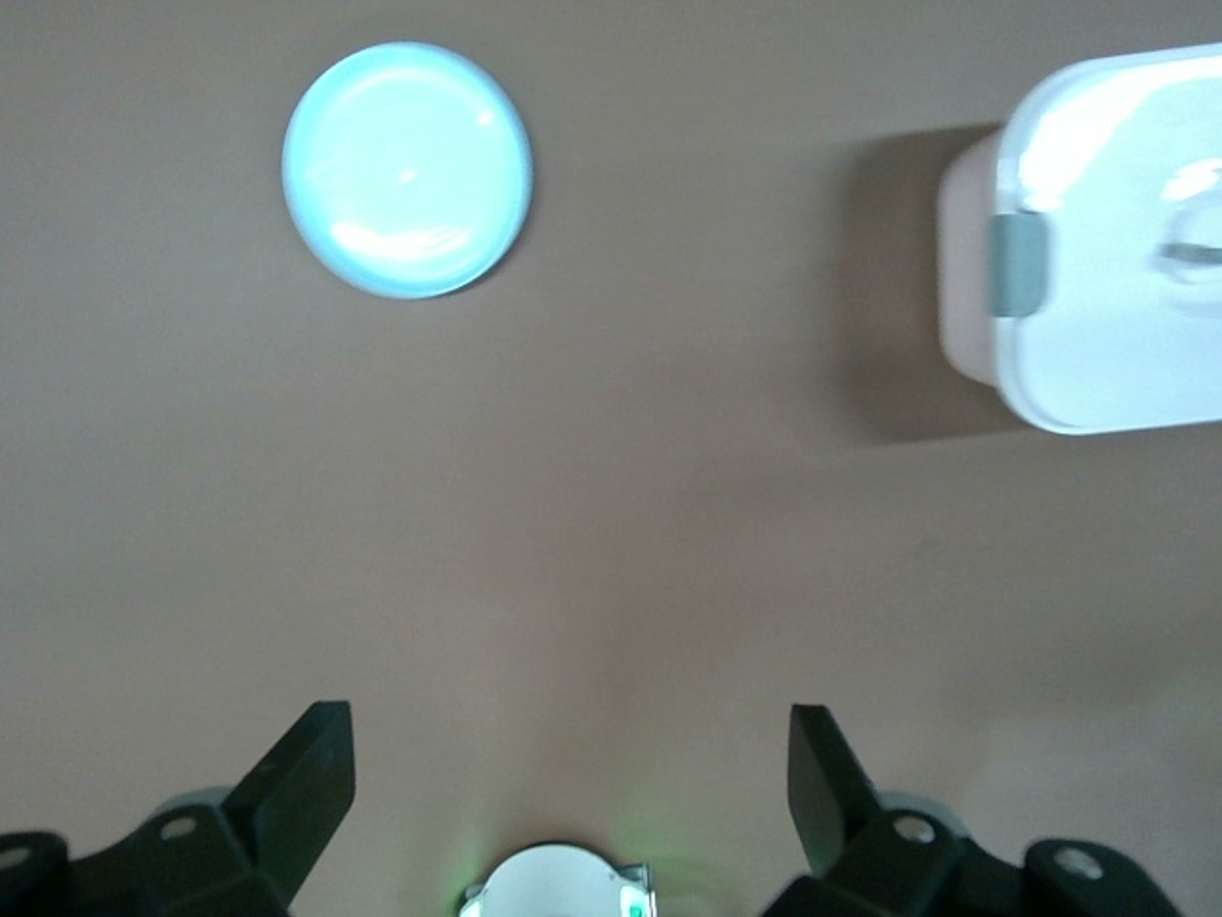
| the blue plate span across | 8 inches |
